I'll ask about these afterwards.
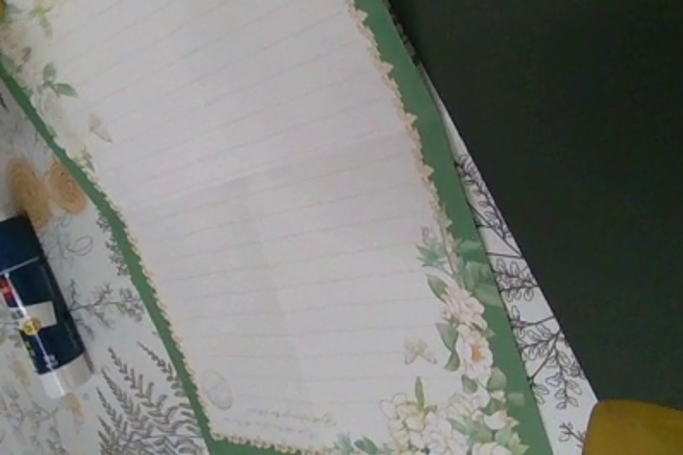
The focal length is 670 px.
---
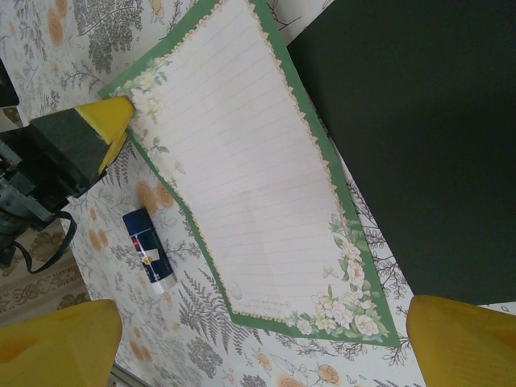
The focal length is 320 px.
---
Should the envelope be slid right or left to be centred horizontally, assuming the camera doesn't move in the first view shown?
Left
